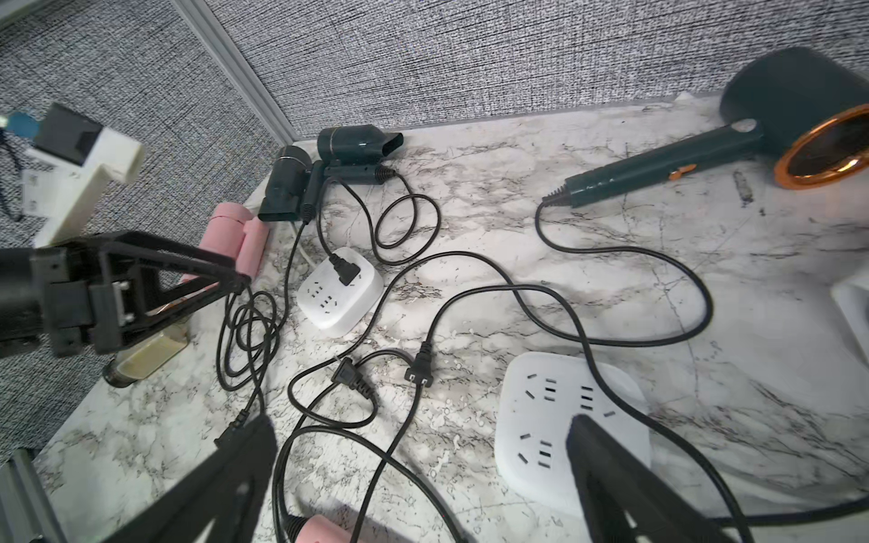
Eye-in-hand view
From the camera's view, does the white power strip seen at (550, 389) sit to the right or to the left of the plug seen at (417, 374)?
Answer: right
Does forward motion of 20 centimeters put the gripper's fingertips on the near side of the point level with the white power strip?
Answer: no
